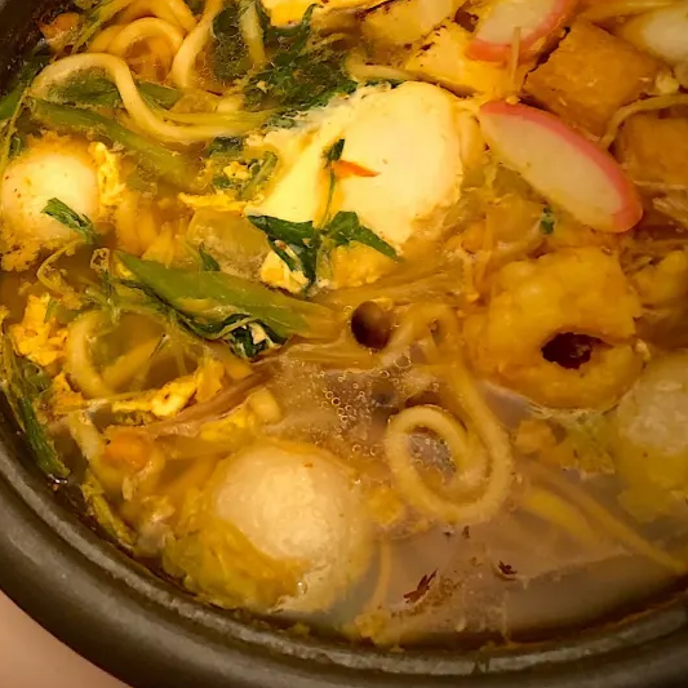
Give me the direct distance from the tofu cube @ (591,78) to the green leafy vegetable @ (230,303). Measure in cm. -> ~13.1 cm
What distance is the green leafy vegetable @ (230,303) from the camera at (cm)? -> ~44.0 cm
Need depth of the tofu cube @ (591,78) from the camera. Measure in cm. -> ~43.8 cm
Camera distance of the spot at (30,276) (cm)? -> ~46.1 cm
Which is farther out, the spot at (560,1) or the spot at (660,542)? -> The spot at (560,1)
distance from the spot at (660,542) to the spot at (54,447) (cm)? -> ~17.3 cm
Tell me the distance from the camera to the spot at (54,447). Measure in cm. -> ~42.9 cm
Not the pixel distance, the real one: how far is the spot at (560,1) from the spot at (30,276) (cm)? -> ~19.1 cm
